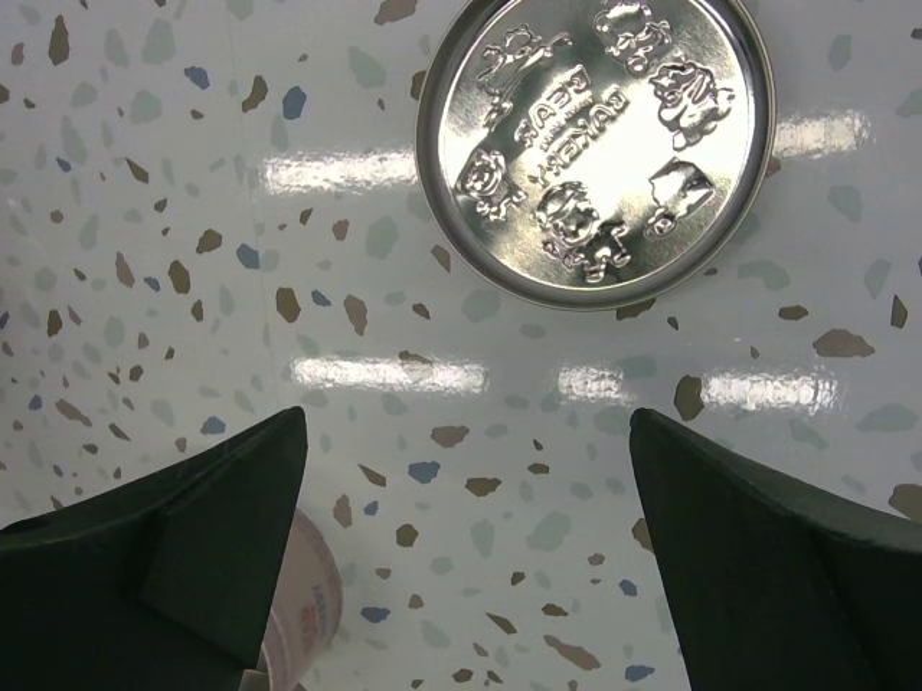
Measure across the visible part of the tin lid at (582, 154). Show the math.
Real size ≈ 14.0 cm
Edges: (417, 154), (768, 154)
Size in pixels = 768 - 417 = 351 px
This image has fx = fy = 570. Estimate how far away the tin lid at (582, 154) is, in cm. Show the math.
Depth = focal length · real size / size in pixels = 570 · 14.0 / 351 = 22.7 cm
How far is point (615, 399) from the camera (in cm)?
25.6
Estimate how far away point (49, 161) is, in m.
0.323
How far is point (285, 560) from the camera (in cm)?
30.7
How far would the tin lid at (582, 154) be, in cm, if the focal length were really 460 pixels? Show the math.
Depth = focal length · real size / size in pixels = 460 · 14.0 / 351 = 18.3 cm
